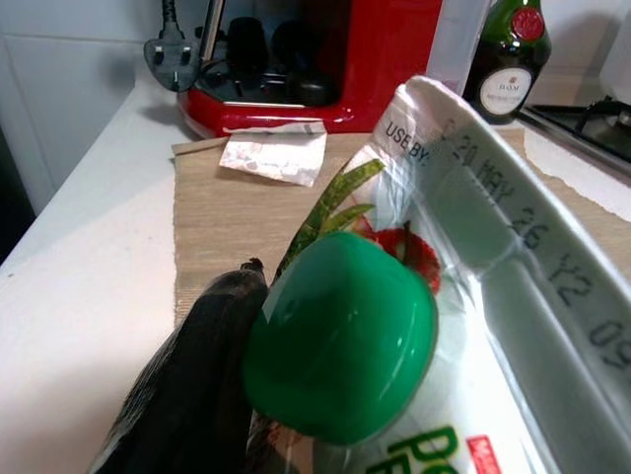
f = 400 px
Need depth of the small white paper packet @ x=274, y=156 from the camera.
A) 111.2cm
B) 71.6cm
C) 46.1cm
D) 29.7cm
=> D
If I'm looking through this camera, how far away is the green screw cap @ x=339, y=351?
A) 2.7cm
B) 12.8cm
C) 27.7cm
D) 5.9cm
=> D
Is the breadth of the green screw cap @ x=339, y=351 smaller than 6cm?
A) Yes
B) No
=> A
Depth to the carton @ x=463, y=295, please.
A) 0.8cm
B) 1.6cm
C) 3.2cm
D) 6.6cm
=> D
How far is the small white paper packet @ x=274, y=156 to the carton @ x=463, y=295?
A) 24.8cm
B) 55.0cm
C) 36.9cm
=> A
